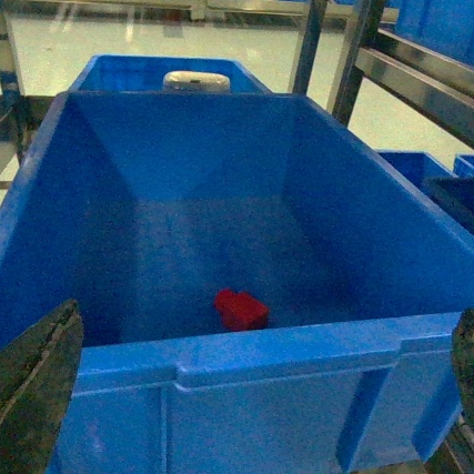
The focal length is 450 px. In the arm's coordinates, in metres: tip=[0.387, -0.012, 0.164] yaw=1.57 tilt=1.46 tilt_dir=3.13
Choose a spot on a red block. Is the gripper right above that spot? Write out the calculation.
Red block: pixel (242, 310)
Spot straight below the gripper: below the picture
Error right in the picture ≈ 0.026 m
Error up in the picture ≈ 0.245 m
Picture right, in the arm's axes = (cos(yaw), sin(yaw)) = (cos(1.57), sin(1.57)) = (0.001, 1.000)
Picture up, in the arm's axes = (-sin(yaw), cos(yaw)) = (-1.000, 0.001)
Move = error right * picture right + error up * picture up = 0.026 * (0.001, 1.000) + 0.245 * (-1.000, 0.001) = (-0.245, 0.026) m
Target = tip + move = (0.387, -0.012) + (-0.245, 0.026) = (0.142, 0.014) m
Distance to move = sqrt((-0.245)^2 + 0.026^2) = 0.246 m
Lined up (within 0.02 m)? 0.246 >= 0.02, so no
